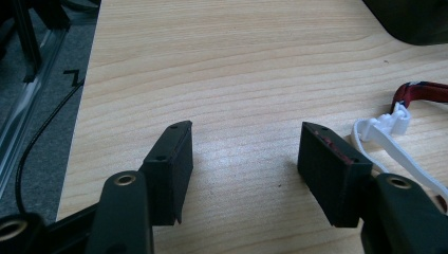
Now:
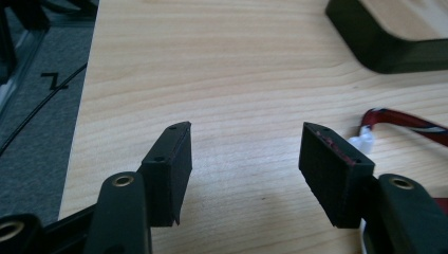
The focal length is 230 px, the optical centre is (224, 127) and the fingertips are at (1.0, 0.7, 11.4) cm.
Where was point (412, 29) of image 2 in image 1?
out of view
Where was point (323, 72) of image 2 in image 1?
[348, 46]
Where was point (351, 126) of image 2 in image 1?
[381, 104]
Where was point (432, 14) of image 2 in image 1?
out of view
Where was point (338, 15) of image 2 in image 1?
out of view
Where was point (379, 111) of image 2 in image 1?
[417, 85]
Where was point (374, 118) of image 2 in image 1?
[410, 93]
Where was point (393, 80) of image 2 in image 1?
[432, 52]
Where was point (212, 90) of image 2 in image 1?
[222, 69]
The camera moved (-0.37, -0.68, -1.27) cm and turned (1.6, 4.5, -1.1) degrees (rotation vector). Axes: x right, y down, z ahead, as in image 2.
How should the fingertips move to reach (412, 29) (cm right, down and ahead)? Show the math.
Match in image 1: out of view, so can't triangulate
Depth by eye ≈ 19.5 cm
Right of the camera ≈ 16.1 cm
Down from the camera ≈ -8.4 cm
From the fingertips = (right, down, depth) - fingertips = (16.1, -8.4, 19.5) - (1.0, 0.7, 11.4) = (15.1, -9.1, 8.1) cm
Would the fingertips close on that exact spot? no
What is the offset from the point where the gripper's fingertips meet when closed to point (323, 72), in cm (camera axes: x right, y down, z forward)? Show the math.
Match in image 1: (348, 46)
Lens distortion: small
Corrected for the turn = (348, 46) rotated by (-1.6, -4.5, 1.1) degrees = (326, 58)
Disparity in y = 58 - 72 = -14 px
Pixels from centre = 58 - 127 = -69 px
Depth = (focal length × move down - pixels from centre × move ahead) / disparity = (230 × (-0.68) - (-69) × (-1.27)) / (-14) = (-156.4 - 87.63) / (-14) = -244.03 / (-14) = 17.4 cm
Right of the camera = (x - centre x) × depth / focal length = (323 - 224) × 17.4 / 230 = 7.5 cm
Down from the camera = (y - centre y) × depth / focal length = (72 - 127) × 17.4 / 230 = -4.2 cm
From the fingertips = (right, down, depth) - fingertips = (7.5, -4.2, 17.4) - (1.0, 0.7, 11.4) = (6.5, -4.9, 6.0) cm
Would the fingertips close on that exact spot? no
